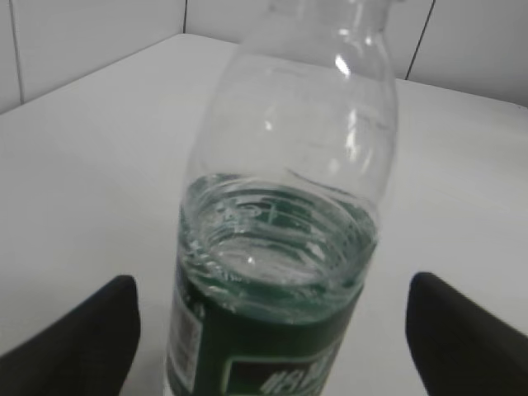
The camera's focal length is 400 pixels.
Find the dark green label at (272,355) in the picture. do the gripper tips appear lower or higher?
Higher.

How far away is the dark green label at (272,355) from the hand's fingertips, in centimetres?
1.5 cm.

